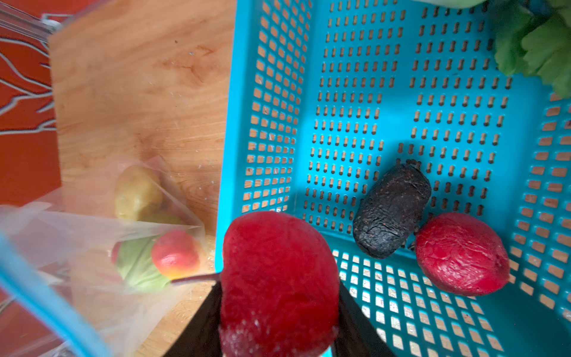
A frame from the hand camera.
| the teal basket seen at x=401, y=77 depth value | 20.4 centimetres |
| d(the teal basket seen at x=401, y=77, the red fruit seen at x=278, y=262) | 21.9 centimetres |
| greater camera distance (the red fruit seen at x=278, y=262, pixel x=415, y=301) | pixel x=415, y=301 |
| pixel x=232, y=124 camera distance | 16.6 centimetres |
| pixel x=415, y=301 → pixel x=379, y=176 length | 10.9 centimetres |
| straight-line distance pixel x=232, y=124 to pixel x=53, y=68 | 61.3 centimetres |
